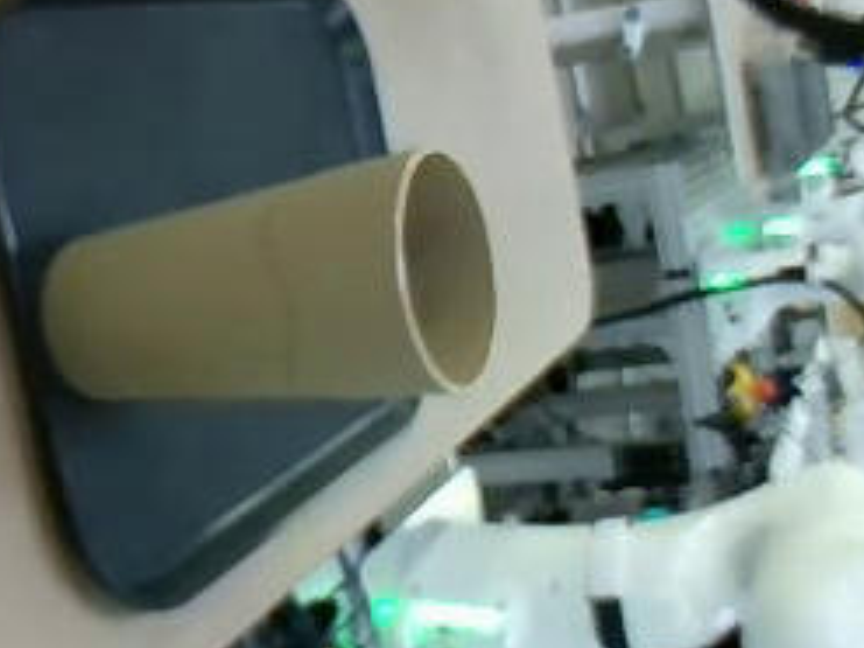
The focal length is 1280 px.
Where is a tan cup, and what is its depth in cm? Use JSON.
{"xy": [264, 288], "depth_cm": 42.2}
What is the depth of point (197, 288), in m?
0.438
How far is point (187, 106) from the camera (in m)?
0.583
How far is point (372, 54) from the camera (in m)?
0.728
